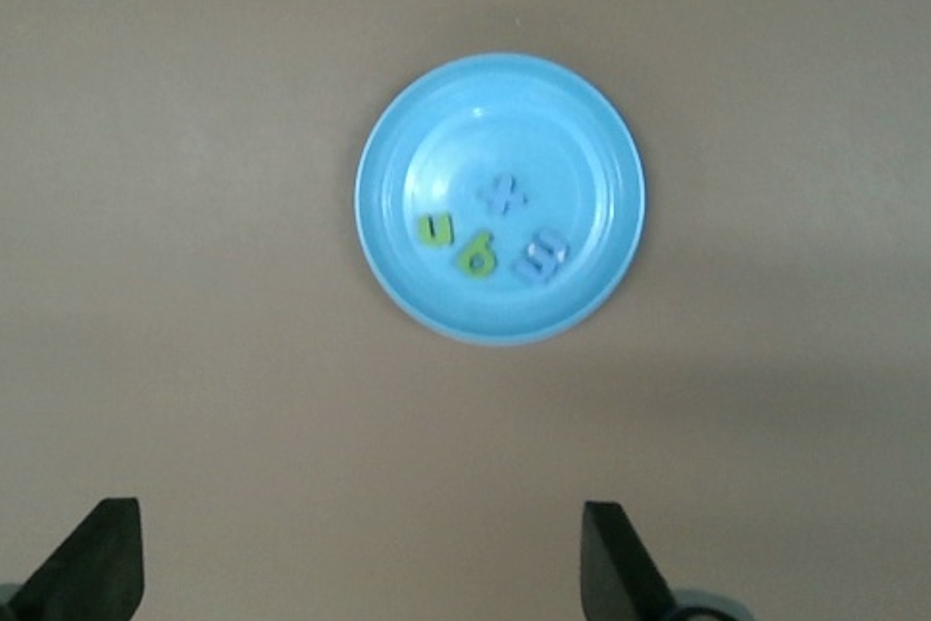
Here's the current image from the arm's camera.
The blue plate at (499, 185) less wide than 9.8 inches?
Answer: yes
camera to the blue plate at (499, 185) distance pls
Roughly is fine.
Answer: approx. 21 inches
